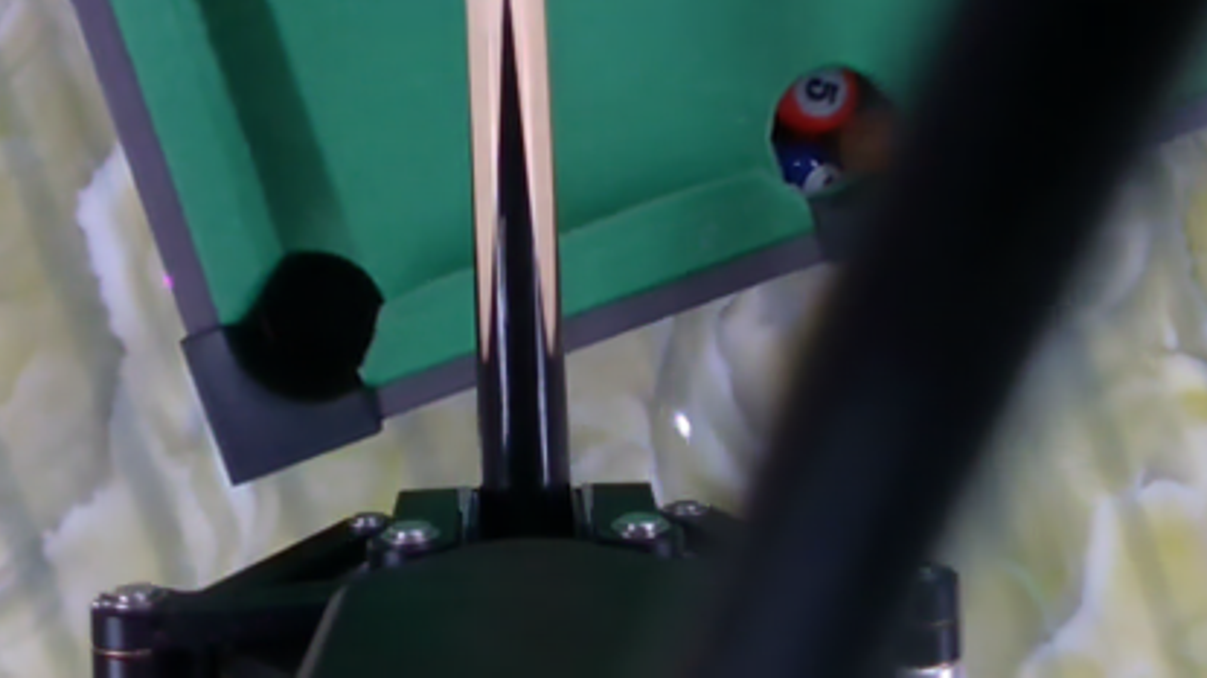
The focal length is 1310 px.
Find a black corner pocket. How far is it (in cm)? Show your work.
Pixel: (301, 339)
Edges: (282, 395), (323, 255)
Apparent size = √((323 - 282)² + (395 - 255)²) = 146 px
Real size ≈ 3.9 cm
Distance from the camera = focal length · real size / apparent size = 1310 · 3.9 / 146 = 35.0 cm
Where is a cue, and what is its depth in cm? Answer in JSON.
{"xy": [527, 504], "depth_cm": 16.3}
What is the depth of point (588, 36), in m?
0.344
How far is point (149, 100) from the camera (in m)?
0.320
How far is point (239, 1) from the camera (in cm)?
33.8
